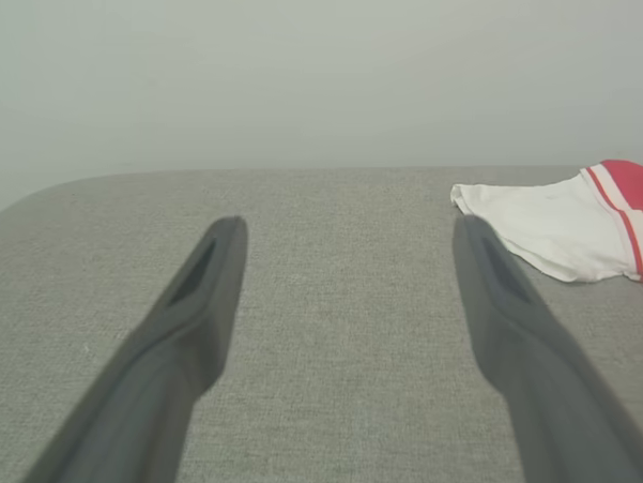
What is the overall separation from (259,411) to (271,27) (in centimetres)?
47.6

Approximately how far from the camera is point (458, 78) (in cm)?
59.8

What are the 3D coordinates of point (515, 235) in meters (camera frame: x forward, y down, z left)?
(0.350, -0.004, -0.133)

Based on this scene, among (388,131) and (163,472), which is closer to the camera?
(163,472)

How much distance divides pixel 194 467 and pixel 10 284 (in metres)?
0.22

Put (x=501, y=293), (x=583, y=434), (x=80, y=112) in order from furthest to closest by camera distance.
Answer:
1. (x=80, y=112)
2. (x=501, y=293)
3. (x=583, y=434)

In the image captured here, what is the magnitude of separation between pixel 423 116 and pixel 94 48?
412 millimetres

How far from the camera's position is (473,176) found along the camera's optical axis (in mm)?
466

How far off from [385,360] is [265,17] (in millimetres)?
464

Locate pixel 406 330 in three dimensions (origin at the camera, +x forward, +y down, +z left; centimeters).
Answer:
(29.2, 4.9, -4.7)

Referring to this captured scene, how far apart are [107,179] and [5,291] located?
199mm

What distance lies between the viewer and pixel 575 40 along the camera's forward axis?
1.825 ft

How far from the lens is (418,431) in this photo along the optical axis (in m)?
0.24

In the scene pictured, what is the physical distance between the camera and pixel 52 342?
0.32 meters

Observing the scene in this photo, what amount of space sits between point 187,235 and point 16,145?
48.1cm

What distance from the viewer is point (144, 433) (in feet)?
0.23

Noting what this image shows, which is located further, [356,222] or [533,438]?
[356,222]

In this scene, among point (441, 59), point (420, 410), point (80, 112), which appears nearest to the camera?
point (420, 410)

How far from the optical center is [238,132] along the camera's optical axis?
67.8 centimetres

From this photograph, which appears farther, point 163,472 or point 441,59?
point 441,59

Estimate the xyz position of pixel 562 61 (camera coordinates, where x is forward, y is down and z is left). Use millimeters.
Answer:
(570, -209, -280)

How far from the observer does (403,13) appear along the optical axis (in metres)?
0.57

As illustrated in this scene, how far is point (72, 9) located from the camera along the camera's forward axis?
2.043ft
